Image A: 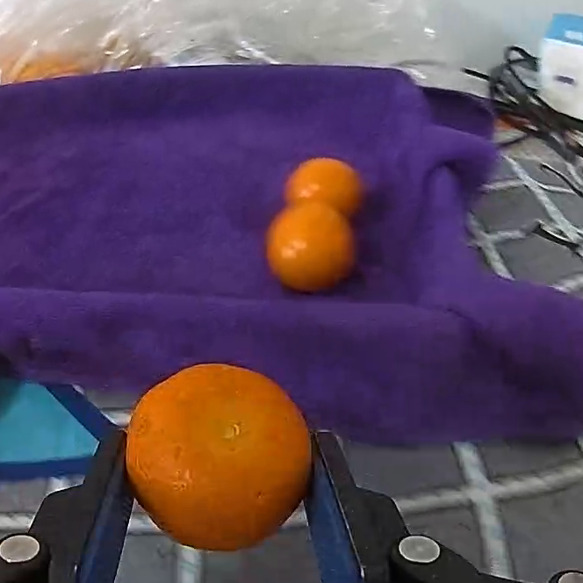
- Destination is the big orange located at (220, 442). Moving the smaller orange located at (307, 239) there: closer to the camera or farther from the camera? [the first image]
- closer
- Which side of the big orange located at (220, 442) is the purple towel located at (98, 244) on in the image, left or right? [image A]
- left
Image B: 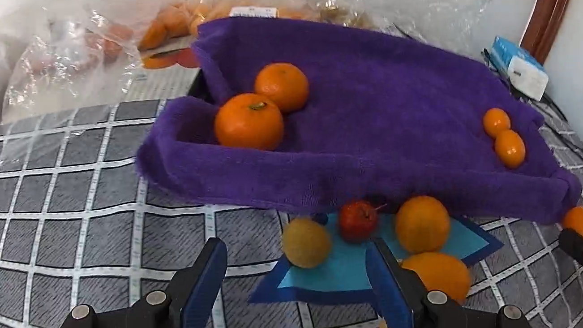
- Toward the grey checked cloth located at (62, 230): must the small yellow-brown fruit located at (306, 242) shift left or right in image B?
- left
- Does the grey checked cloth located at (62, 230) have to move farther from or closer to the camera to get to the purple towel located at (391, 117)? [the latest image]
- farther
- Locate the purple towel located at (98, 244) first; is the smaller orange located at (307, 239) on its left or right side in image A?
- right
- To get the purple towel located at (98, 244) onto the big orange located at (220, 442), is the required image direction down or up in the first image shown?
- down
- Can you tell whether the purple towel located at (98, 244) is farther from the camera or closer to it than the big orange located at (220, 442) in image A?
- farther
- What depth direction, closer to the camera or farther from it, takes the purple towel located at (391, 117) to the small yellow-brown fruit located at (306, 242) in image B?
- closer
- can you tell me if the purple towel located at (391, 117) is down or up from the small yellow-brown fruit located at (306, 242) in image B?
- up
